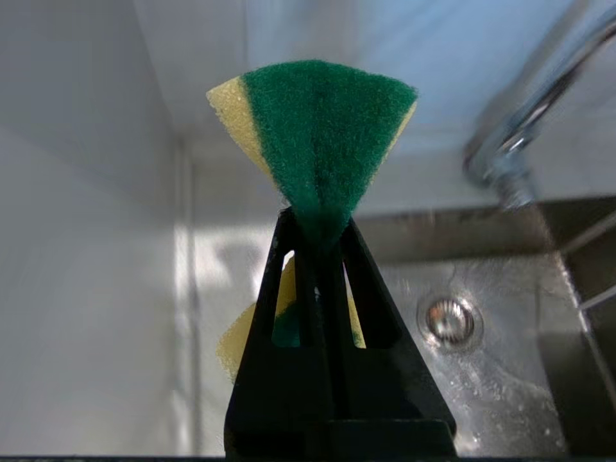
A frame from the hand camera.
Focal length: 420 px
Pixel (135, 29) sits 14 in from the camera.
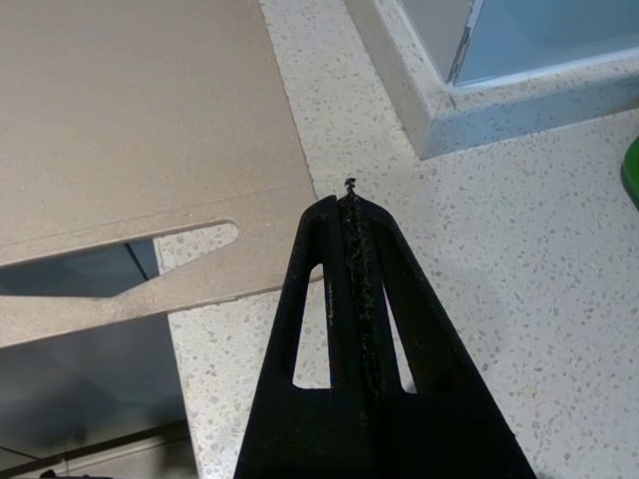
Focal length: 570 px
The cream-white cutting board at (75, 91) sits 14 in from the camera.
